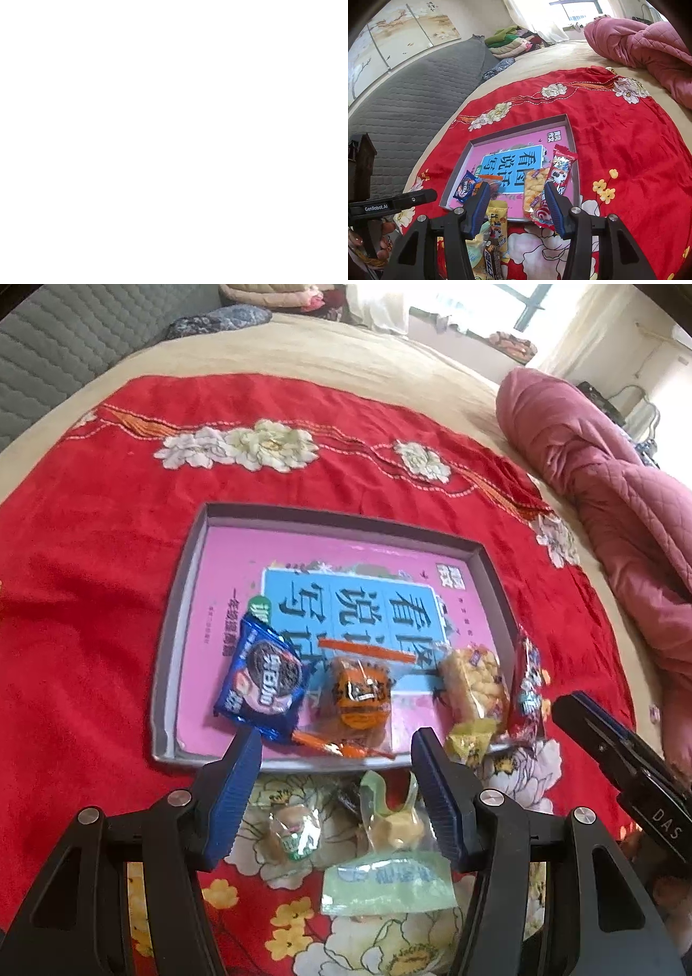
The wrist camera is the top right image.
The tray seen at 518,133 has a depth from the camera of 13.6 inches.
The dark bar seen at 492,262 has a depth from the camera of 5.3 inches.
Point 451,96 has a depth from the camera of 34.1 inches.
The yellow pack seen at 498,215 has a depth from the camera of 6.2 inches.
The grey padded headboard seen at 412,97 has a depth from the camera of 23.7 inches.
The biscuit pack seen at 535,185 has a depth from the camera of 7.8 inches.
